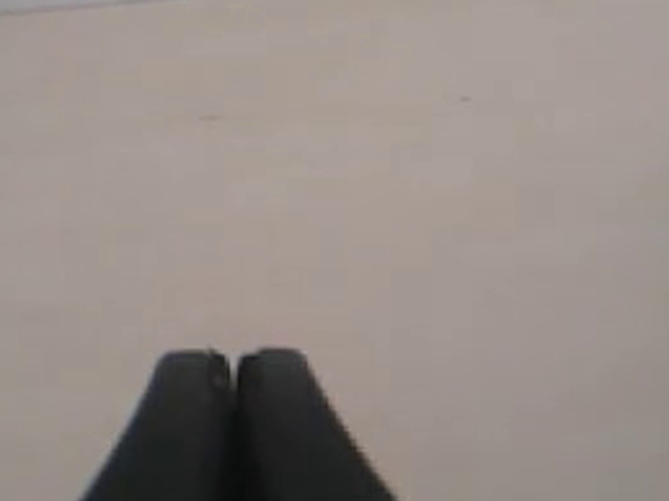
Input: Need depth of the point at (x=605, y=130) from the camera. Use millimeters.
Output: The point at (x=605, y=130) sits about 567 mm away.
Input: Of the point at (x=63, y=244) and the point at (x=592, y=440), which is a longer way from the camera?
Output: My answer is the point at (x=63, y=244).
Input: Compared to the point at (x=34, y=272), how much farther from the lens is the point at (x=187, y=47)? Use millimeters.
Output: That's about 157 mm.
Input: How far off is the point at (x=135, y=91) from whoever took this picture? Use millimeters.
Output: Somewhere near 618 mm.
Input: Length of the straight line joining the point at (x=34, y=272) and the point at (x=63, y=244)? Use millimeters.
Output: It's about 21 mm.
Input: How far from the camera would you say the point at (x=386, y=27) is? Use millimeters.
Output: The point at (x=386, y=27) sits about 662 mm away.
